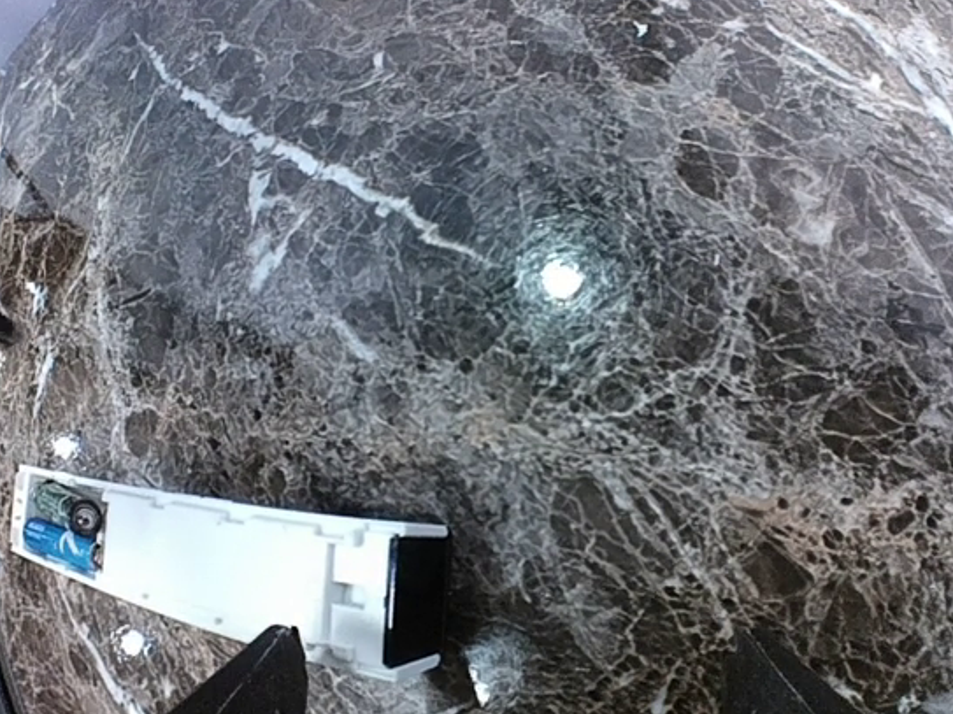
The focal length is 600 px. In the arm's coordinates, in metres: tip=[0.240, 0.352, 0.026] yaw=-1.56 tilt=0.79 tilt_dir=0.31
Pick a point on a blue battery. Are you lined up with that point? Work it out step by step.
Blue battery: pixel (53, 542)
Where the gripper would land if it went straight down: (543, 650)
Error right in the image ~ -0.136 m
Error up in the image ~ 0.011 m
Image right, in the arm's axes = (cos(yaw), sin(yaw)) = (cos(-1.56), sin(-1.56)) = (0.011, -1.000)
Image up, in the arm's axes = (-sin(yaw), cos(yaw)) = (1.000, 0.011)
Move = error right * image right + error up * image up = -0.136 * (0.011, -1.000) + 0.011 * (1.000, 0.011) = (0.010, 0.136) m
New position = tip + move = (0.240, 0.352) + (0.010, 0.136) = (0.250, 0.488) m
Length of the move = sqrt(0.010**2 + 0.136**2) = 0.136 m
Lined up (within 0.02 m)? 0.136 >= 0.02, so no
